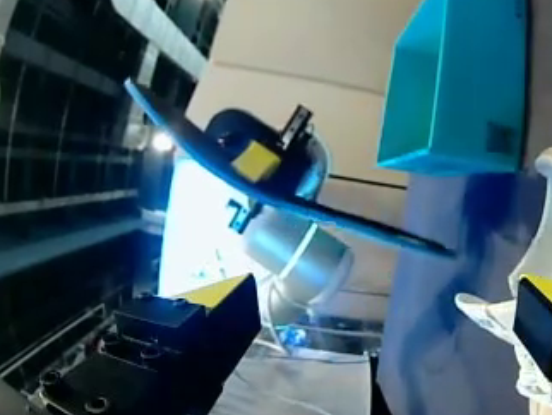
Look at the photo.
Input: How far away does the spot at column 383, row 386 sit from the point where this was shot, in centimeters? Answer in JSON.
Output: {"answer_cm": 97.9}
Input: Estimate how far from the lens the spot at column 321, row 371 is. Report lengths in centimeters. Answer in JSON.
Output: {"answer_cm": 106.0}
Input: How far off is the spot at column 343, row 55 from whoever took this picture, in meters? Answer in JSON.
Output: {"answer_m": 2.209}
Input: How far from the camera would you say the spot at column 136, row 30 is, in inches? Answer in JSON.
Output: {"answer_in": 181.5}
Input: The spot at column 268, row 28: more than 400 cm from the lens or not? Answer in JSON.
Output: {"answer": false}
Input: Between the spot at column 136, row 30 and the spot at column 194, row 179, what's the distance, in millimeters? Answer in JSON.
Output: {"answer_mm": 3848}
